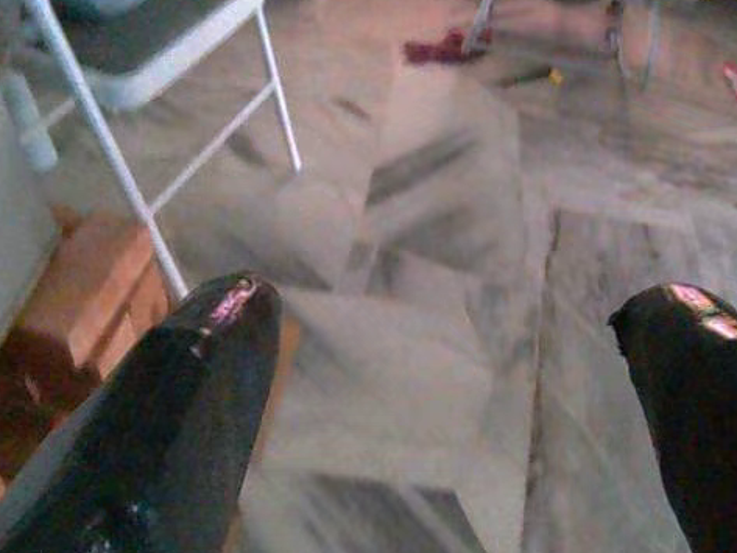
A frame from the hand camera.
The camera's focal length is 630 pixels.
What's the front-to-back distance from pixel [683, 507] to pixel [356, 429], relative to the camera? Measure in millimetres. Roughly is fine. -> 842 millimetres
what depth is pixel [429, 355] at
Measure in millimetres. Roughly is fine. -> 1017 millimetres
Distance of pixel [190, 35] from the lens? Measure in millimetres. Roughly is fine. -> 855 millimetres
Is it the case that pixel [404, 343] is closer to the camera than pixel [388, 229]? Write 1 for yes and 0 for no. -> 1
So how far is pixel [388, 229] from pixel [190, 35]? Measure in millimetres. Roughly is fine. -> 504 millimetres
Quick sanity check: pixel [457, 346] more than 1900 millimetres out from the camera? Write 1 for yes and 0 for no. -> 0
Find the real distance, not the image one, between pixel [683, 507] and pixel [429, 355]. Measure in millimetres. Roughly is fine. -> 943 millimetres
Say how far pixel [356, 429] is from pixel [404, 343]. Measure in millimetres. Roughly is fine. -> 173 millimetres
